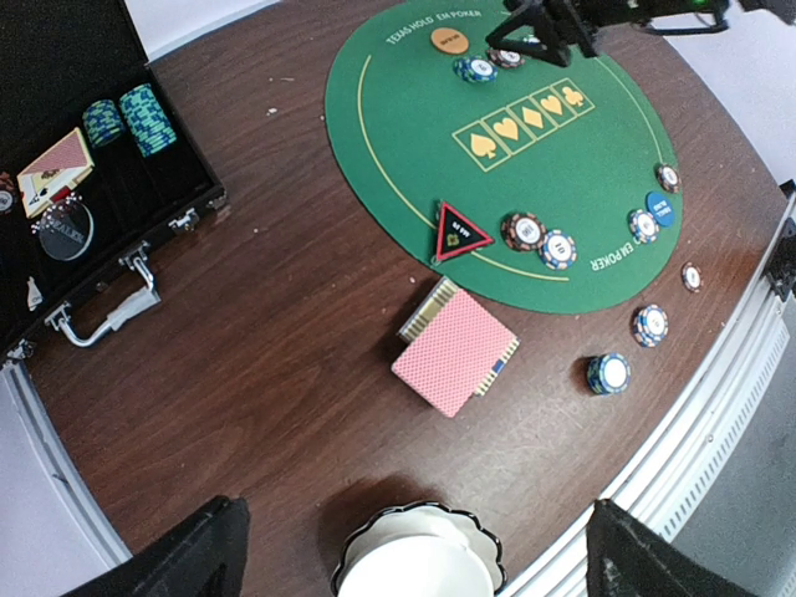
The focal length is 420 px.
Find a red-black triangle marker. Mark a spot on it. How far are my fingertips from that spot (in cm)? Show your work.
Where the fingertips would meet: at (413, 527), depth ≈ 9.3 cm
Red-black triangle marker: at (460, 236), depth ≈ 38.7 cm
Ahead = object depth - fingertip depth = 38.7 - 9.3 = 29.4 cm
Right of the fingertips ≈ 4.8 cm
Down from the fingertips ≈ -12.3 cm
Total distance = √(ahead² + right² + down²) = √(29.4² + 4.8² + (-12.3)²) = 32.2 cm
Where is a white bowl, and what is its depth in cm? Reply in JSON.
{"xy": [418, 566], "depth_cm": 25.7}
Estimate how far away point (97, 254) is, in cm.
31.6
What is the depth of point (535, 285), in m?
0.402
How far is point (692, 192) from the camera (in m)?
0.493
